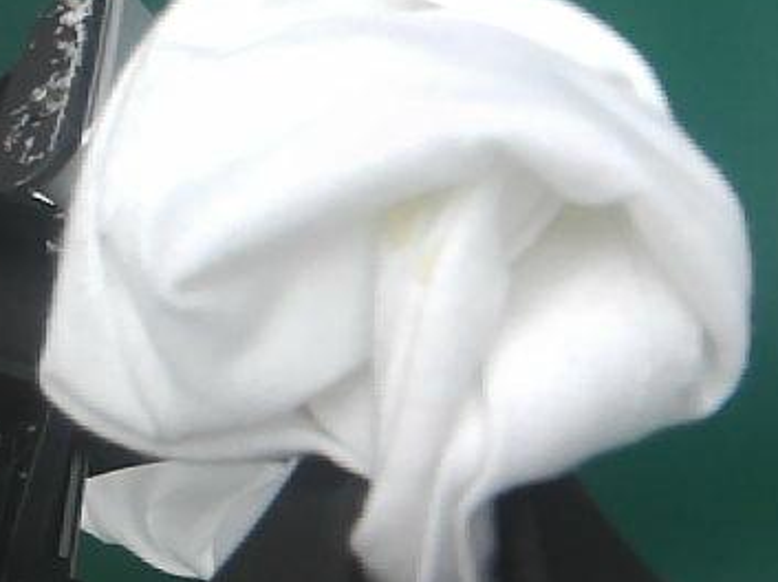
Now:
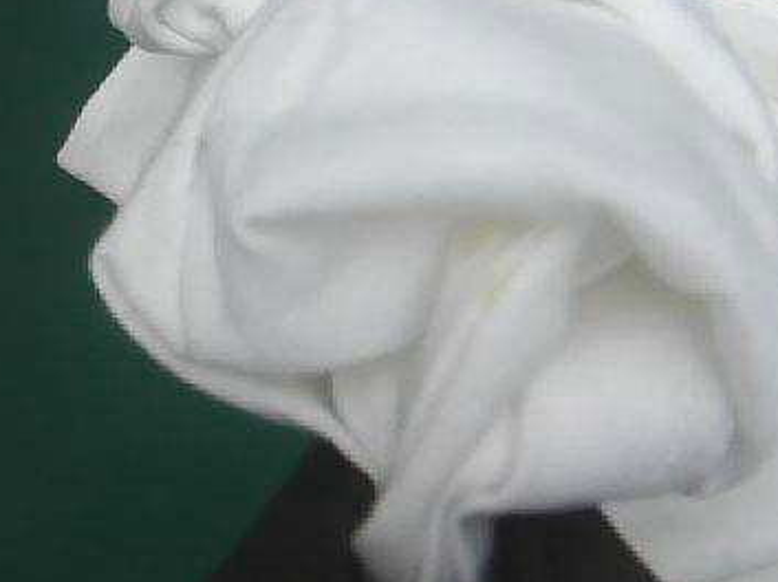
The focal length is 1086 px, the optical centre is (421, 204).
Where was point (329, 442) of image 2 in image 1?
on the gripper
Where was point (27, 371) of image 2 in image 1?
out of view
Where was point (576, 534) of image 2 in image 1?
on the gripper
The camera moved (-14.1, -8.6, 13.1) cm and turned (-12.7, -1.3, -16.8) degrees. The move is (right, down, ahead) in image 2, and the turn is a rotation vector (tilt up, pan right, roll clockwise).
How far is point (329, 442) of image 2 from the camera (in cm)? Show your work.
Match in image 1: it moves with the camera, so can't triangulate
Depth by eye: about 11.0 cm
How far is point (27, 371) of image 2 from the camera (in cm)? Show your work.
Match in image 1: out of view, so can't triangulate
Depth by eye: about 35.2 cm
